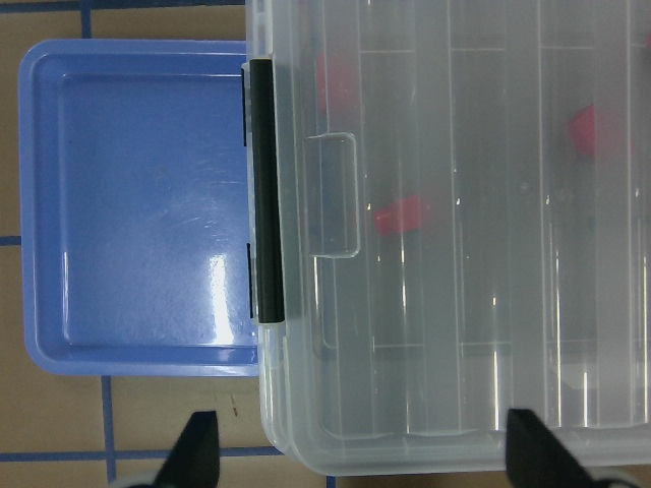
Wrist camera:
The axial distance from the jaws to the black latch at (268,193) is 0.16 metres.
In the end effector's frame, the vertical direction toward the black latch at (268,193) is up.
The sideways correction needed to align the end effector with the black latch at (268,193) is 0.05 metres to the left.
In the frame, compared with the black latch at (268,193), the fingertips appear lower.
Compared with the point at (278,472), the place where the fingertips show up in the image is higher.
